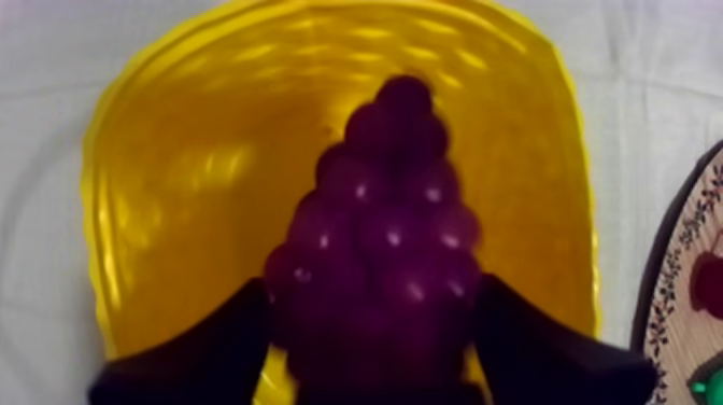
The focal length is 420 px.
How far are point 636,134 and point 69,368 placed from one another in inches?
18.27

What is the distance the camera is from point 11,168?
250 millimetres

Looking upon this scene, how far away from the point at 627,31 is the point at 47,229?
18.37 inches

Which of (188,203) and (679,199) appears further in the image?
(679,199)

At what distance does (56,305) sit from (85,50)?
197 millimetres

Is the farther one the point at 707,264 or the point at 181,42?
the point at 707,264

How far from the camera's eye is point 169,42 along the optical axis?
13.7cm

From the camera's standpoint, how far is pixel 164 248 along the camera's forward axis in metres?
0.18

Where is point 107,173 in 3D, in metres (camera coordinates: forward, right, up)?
(0.143, -0.101, 0.013)

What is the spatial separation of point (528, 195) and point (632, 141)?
0.15m

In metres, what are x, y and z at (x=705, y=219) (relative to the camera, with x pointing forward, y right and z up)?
(0.239, 0.265, -0.010)

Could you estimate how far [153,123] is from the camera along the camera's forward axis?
16.9 centimetres

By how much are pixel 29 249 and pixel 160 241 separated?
0.588 ft

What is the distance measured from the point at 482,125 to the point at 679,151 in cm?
19.2

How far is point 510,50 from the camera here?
0.510 feet

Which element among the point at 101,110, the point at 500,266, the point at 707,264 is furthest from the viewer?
the point at 707,264

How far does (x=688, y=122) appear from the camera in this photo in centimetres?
24.9

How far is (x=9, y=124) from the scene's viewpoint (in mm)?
250

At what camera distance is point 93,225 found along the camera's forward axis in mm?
132

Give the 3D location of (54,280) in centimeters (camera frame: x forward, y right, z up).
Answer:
(24.9, -23.3, -5.7)

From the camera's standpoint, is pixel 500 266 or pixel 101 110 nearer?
pixel 101 110

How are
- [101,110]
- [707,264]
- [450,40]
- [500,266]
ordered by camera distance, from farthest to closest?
[707,264]
[500,266]
[450,40]
[101,110]

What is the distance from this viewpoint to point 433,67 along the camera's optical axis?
0.649ft
